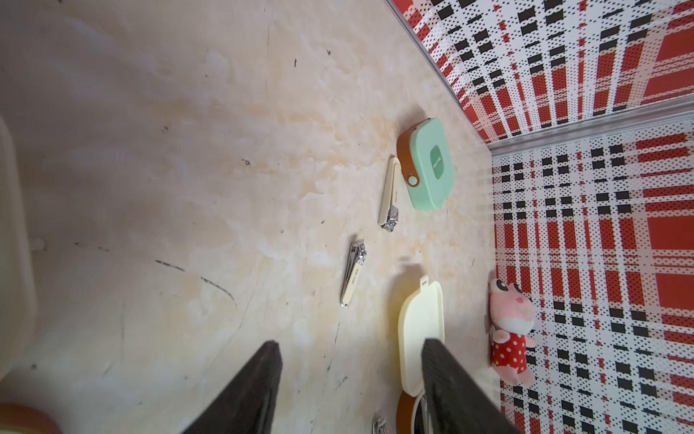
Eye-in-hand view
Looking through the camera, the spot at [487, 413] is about 60 mm away.
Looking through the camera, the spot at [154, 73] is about 130 mm away.
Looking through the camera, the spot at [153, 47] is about 130 mm away.
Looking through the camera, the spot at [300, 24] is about 208 mm away.
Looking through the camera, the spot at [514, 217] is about 719 mm away.
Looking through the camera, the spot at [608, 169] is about 602 mm away.
